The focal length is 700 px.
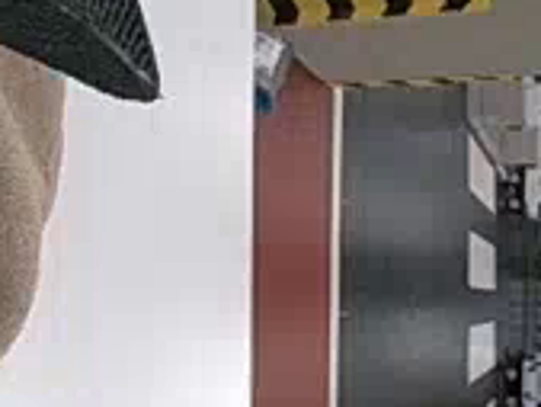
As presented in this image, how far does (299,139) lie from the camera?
2.890m

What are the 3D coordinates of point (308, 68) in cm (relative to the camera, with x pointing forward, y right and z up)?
(295.5, 17.2, 55.2)

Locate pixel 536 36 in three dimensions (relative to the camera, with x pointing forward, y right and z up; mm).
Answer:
(2320, 916, 584)

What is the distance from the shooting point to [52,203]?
1.251 ft

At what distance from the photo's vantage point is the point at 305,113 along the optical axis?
2938 millimetres

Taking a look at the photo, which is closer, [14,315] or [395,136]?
[14,315]

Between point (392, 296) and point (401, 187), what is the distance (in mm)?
699

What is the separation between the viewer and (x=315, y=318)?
299.2 cm

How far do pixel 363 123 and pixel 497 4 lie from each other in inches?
61.81

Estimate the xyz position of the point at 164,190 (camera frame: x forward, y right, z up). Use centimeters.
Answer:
(49.1, -6.6, 0.8)

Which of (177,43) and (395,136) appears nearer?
(177,43)

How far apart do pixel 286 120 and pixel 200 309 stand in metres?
2.303

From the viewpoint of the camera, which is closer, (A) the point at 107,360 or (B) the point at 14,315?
(B) the point at 14,315

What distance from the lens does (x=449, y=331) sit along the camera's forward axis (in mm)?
5513

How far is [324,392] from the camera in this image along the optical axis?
10.084 feet

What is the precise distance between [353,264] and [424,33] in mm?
1392

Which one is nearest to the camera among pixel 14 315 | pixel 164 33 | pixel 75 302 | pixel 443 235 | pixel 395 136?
pixel 14 315

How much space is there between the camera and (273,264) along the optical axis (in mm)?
2654

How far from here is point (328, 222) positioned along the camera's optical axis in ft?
10.276

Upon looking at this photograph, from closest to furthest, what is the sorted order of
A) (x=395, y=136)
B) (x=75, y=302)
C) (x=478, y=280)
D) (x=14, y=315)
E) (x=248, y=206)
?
(x=14, y=315)
(x=75, y=302)
(x=248, y=206)
(x=395, y=136)
(x=478, y=280)

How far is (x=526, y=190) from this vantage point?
357.04 inches

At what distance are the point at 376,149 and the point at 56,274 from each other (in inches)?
137.93

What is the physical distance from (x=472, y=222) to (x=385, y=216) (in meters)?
2.942
